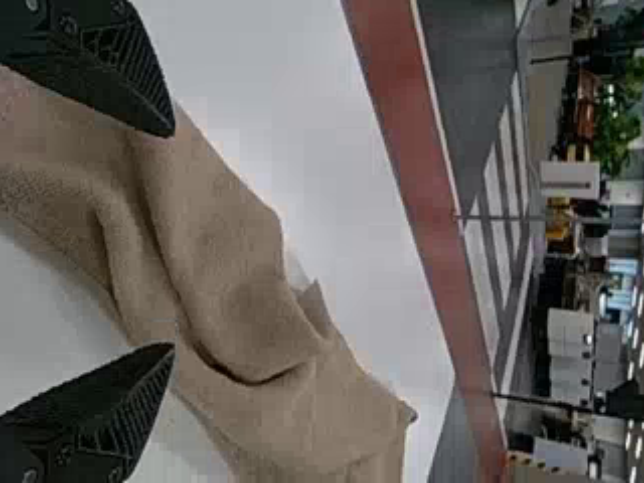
**Question:** Length of the straight line joining the spot at pixel (331, 208) and the plant seen at (616, 121) (feet)? A rough figure will do.
**Answer:** About 37 feet

**Question:** Length of the straight line joining the spot at pixel (610, 162) and the spot at pixel (375, 157) (feet)? A rough figure will do.
**Answer:** About 35 feet

**Question:** Length of the straight line joining the spot at pixel (123, 351) and the spot at pixel (518, 81) (feet)? A rough figure will do.
**Answer:** About 22 feet

**Question:** Length of the straight line joining the spot at pixel (506, 172) and the spot at pixel (11, 93) (feet)? A rough figure will do.
**Answer:** About 19 feet

